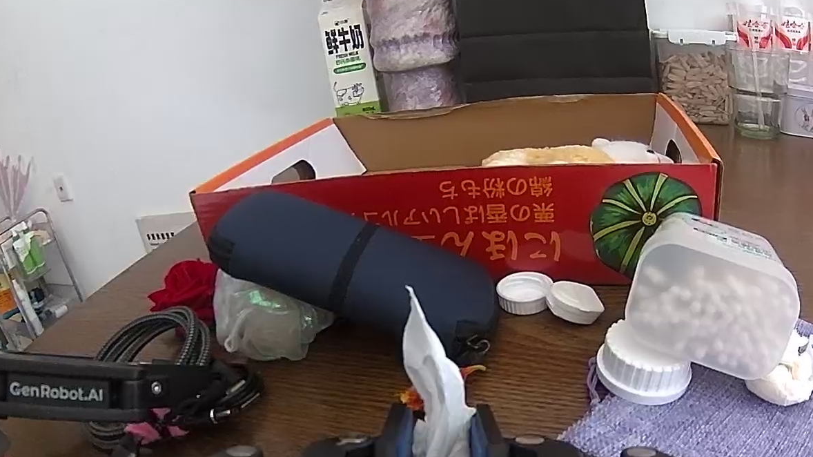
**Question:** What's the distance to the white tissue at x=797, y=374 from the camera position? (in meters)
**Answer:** Somewhere near 0.169 m.

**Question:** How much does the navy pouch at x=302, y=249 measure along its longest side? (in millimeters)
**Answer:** Somewhere around 138 mm.

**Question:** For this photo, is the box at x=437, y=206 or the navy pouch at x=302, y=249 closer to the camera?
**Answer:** The navy pouch is nearer the lens.

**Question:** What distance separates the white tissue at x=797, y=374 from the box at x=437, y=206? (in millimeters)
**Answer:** Best guess: 196 mm.

